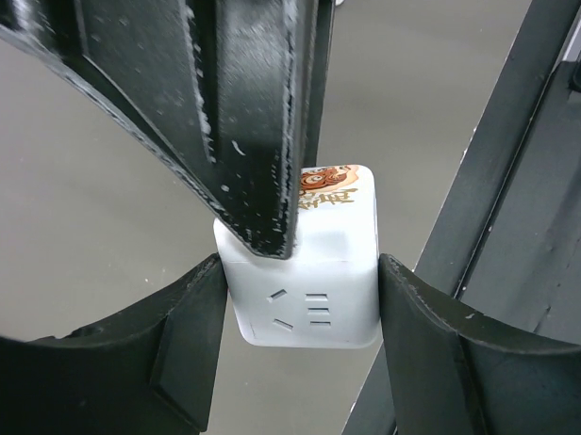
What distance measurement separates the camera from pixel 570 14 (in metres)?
0.303

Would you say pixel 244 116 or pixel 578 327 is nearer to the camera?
pixel 244 116

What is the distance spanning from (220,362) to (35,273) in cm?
22.8

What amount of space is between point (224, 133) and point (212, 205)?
2.5 cm

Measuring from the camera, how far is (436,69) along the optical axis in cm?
31.9

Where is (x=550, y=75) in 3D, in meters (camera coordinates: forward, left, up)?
(0.307, -0.223, 0.122)

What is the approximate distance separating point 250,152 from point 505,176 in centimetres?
29.3

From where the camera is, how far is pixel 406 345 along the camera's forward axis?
10.4 centimetres

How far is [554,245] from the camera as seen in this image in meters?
0.279

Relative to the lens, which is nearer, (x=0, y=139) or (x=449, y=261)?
(x=449, y=261)

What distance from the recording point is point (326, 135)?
0.336m

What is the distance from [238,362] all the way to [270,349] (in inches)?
1.29

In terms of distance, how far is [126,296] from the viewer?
367 mm

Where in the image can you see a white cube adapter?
[305, 272]

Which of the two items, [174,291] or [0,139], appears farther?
[0,139]

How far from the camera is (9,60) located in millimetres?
440

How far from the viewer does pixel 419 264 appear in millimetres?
307

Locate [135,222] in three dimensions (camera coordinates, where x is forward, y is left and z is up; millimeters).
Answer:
(374, 156, -5)
